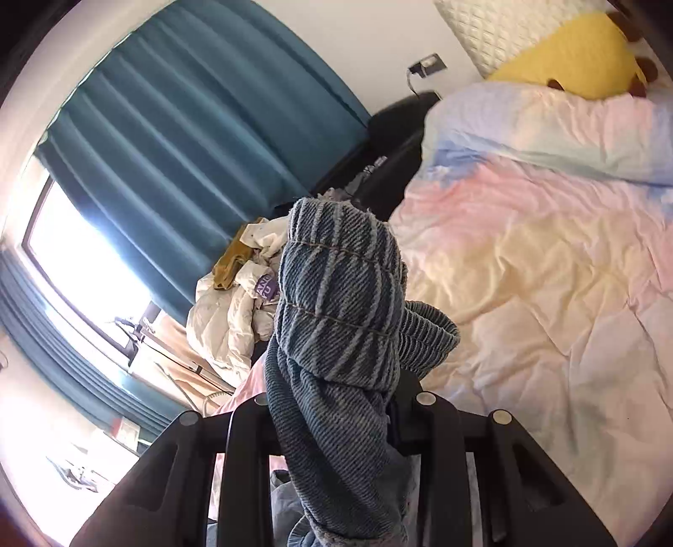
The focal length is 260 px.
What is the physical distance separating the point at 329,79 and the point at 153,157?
1.137 m

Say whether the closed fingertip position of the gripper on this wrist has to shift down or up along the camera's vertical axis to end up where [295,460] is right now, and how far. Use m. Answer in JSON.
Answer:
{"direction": "down", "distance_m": 0.020}

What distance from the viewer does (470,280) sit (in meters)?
0.333

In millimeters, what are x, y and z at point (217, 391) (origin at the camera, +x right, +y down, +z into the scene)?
(-803, 700, 1414)

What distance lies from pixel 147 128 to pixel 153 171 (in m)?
0.265

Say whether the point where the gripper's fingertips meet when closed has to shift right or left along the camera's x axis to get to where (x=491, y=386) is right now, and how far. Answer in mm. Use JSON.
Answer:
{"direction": "right", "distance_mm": 173}

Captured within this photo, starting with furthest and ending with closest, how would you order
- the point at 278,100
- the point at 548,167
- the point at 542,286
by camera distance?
the point at 278,100
the point at 548,167
the point at 542,286

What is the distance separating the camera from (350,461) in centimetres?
6.5

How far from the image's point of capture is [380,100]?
124.3 centimetres

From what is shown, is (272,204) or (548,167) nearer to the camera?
(548,167)

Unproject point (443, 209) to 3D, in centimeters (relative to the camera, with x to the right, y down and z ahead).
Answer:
(19.9, -14.3, 46.7)

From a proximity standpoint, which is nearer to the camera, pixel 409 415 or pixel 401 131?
pixel 409 415

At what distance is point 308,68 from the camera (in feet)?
3.876

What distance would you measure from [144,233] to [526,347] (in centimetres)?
159.1

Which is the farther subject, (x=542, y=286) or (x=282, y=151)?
(x=282, y=151)

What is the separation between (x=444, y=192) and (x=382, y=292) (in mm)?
524

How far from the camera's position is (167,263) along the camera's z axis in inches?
46.97

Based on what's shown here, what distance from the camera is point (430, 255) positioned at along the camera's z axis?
40.8cm

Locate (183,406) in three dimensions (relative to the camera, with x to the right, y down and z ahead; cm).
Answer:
(-116.5, 91.2, 147.3)

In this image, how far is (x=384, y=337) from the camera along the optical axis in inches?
3.13

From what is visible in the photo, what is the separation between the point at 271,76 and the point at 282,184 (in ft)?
2.317

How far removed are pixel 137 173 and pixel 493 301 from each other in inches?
63.19

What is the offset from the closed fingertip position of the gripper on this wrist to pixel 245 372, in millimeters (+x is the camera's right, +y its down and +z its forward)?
(-390, 324, 813)

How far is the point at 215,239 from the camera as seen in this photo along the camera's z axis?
130.2 cm

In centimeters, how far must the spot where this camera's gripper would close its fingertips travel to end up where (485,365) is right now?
22.9

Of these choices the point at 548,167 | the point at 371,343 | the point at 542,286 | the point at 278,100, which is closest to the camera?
the point at 371,343

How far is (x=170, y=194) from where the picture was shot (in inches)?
43.76
